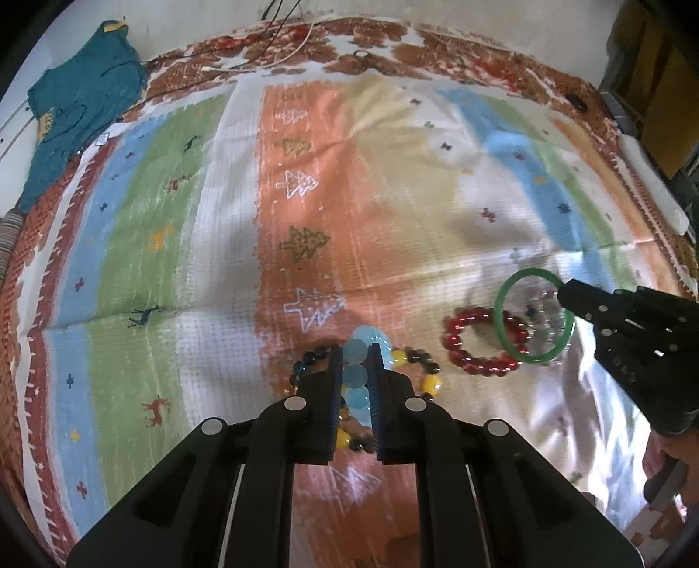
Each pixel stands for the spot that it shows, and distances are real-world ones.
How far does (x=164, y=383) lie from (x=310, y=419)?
15.4 cm

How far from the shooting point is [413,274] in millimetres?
208

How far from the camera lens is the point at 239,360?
0.17m

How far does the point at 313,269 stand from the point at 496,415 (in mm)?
187

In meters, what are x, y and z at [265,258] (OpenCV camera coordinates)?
(-0.073, -0.025, 0.212)

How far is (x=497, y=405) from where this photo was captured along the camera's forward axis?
0.17 meters

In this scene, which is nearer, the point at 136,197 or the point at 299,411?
the point at 299,411

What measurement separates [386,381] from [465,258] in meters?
0.16

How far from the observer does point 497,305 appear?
0.18m

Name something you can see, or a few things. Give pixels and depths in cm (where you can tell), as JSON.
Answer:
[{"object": "crumpled teal garment", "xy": [79, 114]}, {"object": "cloth", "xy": [415, 240], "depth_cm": 22.4}, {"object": "pale blue bead bracelet", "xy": [359, 379]}]

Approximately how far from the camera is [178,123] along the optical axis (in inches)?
11.63

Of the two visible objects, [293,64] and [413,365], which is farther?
[293,64]

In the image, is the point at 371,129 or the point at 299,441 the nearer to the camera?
the point at 299,441

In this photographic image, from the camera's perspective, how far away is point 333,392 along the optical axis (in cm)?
8.5

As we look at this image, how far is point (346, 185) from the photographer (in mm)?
251

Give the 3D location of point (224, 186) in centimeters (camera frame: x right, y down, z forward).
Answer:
(-13.3, -10.4, 23.9)

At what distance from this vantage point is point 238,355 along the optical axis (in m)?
0.17

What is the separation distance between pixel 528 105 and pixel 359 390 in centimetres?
73.7
